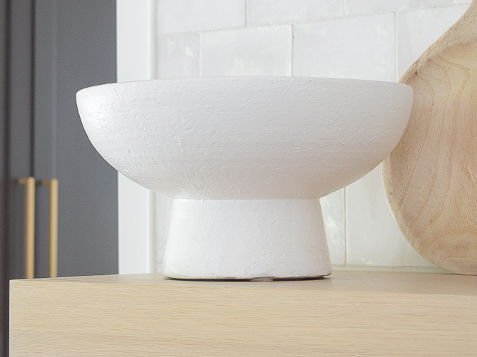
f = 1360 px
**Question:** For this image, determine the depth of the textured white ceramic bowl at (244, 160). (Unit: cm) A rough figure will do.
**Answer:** 103 cm

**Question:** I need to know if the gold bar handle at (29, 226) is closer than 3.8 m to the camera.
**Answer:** yes

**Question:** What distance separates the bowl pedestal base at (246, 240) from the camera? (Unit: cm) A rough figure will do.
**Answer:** 106 cm

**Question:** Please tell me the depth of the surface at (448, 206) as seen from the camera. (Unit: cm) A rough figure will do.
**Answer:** 112 cm

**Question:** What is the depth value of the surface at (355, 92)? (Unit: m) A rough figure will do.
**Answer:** 1.02 m

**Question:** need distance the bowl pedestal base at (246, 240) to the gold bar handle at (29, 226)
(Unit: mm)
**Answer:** 1269 mm

